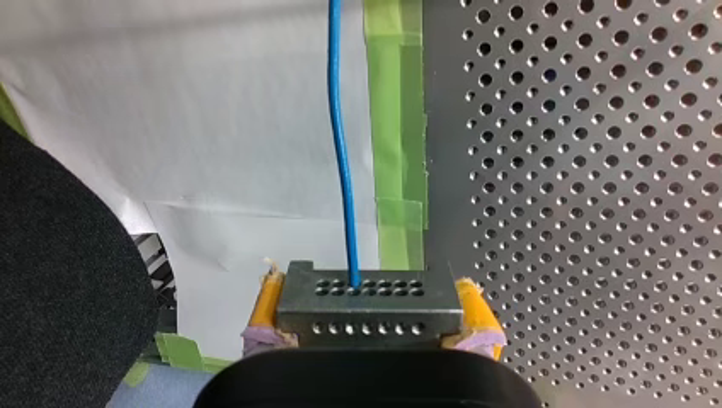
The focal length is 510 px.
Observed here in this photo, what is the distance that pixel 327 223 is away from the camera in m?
0.451

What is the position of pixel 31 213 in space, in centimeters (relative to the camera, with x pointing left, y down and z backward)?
(31.2, -0.5, -48.5)

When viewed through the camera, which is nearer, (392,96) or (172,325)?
(392,96)

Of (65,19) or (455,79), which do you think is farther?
(65,19)

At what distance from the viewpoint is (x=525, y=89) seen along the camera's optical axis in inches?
13.35

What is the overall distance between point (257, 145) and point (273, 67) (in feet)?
0.244

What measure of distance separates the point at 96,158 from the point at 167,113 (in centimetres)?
11.8

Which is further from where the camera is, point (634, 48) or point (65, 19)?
point (65, 19)

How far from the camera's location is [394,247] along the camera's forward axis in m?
0.436

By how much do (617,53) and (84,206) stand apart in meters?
0.497

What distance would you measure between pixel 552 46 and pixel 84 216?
1.516 feet

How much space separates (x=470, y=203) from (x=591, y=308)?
0.421 ft

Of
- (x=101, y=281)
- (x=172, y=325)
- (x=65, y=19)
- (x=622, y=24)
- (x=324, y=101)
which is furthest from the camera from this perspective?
(x=172, y=325)

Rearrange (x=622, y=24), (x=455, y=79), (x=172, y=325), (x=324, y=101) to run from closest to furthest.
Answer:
(x=622, y=24) → (x=455, y=79) → (x=324, y=101) → (x=172, y=325)

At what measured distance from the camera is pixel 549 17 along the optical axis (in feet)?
1.031

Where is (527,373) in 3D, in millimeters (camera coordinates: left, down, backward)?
(-146, 138, -458)

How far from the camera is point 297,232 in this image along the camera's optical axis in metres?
0.470

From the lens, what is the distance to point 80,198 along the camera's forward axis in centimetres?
52.8

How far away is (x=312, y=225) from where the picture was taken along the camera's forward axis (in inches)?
18.06

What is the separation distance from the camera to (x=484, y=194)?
386 mm

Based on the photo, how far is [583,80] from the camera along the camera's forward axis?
0.326 meters

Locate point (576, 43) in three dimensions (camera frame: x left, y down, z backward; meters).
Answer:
(-0.131, -0.108, -0.316)

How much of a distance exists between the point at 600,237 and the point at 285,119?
10.18 inches
